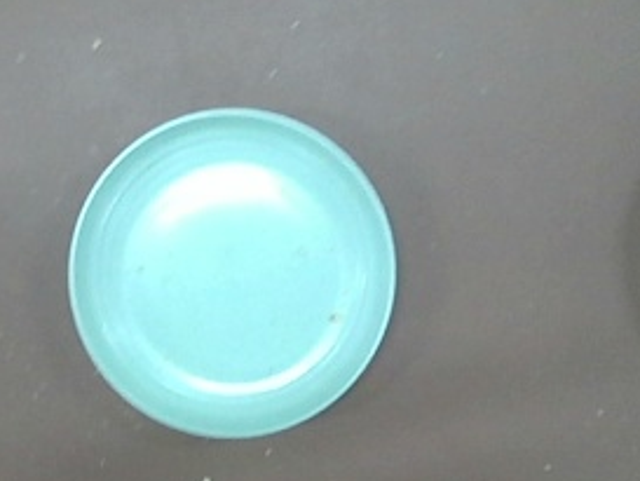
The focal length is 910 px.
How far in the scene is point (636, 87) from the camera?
23.36 inches

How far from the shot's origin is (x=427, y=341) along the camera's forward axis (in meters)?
0.587

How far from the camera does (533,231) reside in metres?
0.590

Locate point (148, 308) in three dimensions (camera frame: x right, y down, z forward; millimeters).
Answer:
(-108, 43, 567)

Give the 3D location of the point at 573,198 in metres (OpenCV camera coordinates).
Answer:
(0.154, -0.024, 0.592)

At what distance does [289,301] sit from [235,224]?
5.9 cm

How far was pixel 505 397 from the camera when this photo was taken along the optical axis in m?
0.591

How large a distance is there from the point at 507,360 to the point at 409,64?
0.194m

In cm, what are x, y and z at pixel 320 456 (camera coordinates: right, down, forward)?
(0.0, 14.0, 58.3)

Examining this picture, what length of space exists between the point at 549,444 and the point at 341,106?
0.253m

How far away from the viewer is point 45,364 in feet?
1.860

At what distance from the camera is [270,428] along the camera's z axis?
1.848ft

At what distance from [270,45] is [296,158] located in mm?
71

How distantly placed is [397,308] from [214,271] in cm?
11.8

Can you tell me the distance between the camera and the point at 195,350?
1.869ft

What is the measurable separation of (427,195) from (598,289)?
124 millimetres

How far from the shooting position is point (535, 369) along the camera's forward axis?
59.3 cm

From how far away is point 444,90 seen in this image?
583mm
